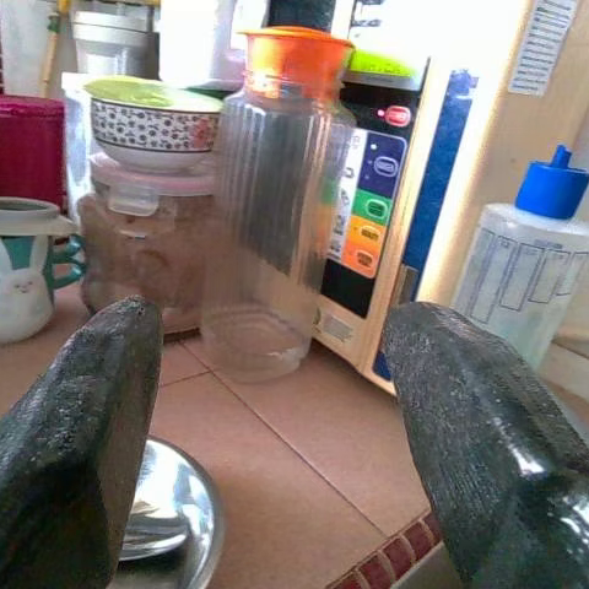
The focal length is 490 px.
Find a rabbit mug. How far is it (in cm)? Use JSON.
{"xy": [14, 281], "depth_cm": 36.9}
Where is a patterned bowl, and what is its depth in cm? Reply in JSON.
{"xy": [153, 122], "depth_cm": 35.3}
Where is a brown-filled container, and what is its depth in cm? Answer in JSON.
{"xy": [134, 252], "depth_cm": 37.5}
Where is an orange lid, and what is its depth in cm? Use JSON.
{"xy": [297, 57], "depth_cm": 30.1}
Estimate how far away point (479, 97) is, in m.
0.276
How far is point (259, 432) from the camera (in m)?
0.345
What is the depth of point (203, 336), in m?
0.421
